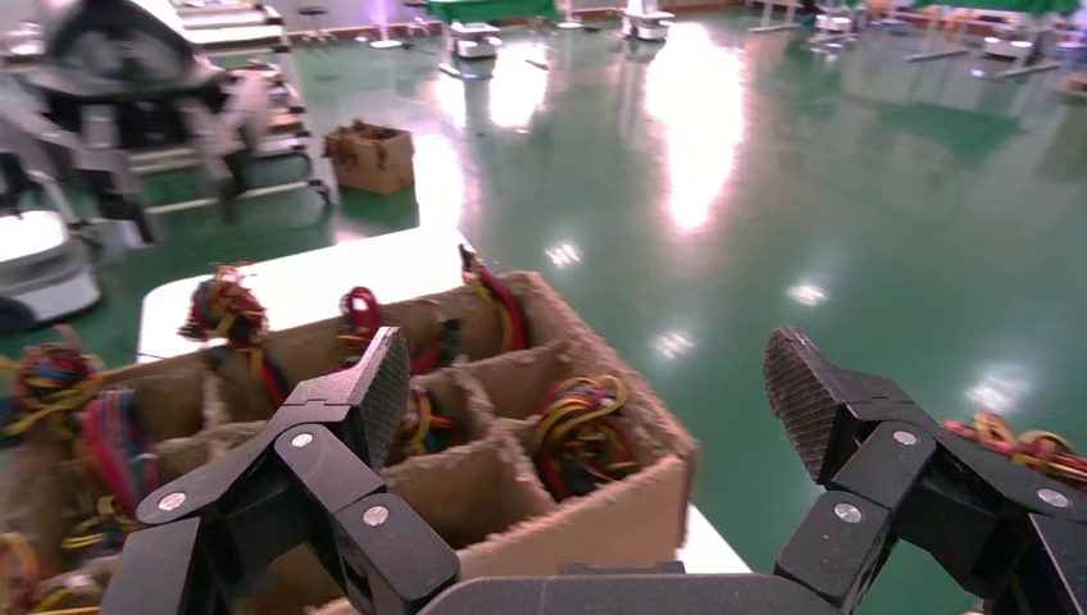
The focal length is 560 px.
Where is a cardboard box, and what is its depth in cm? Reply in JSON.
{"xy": [368, 147], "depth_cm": 289.1}
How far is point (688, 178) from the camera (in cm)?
340.7
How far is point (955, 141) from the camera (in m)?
4.08
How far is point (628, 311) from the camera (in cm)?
229.8
